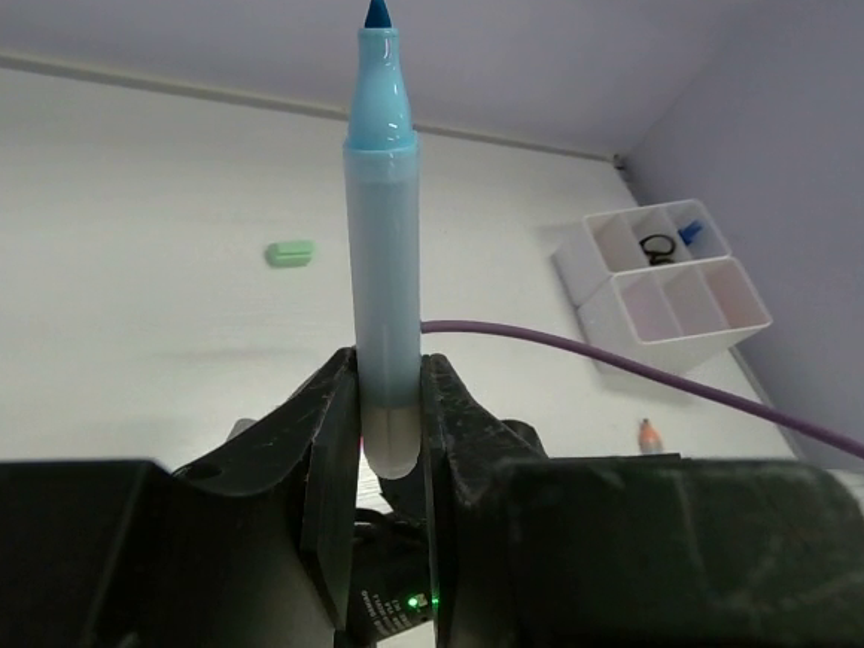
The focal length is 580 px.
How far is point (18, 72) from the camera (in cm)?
58.0
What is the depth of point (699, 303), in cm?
67.5
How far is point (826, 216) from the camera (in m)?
0.770
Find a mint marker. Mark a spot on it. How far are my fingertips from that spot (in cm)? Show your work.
Where the fingertips would meet: pixel (392, 362), depth: about 14.9 cm
Mint marker: pixel (383, 140), depth: about 10.5 cm
Forward = object depth - fingertip depth = 10.5 - 14.9 = -4.4 cm
Right of the fingertips: about 0.0 cm
Down from the fingertips: about -4.5 cm
Total distance = sqrt(forward^2 + right^2 + down^2) = sqrt((-4.4)^2 + 0.0^2 + (-4.5)^2) = 6.3 cm
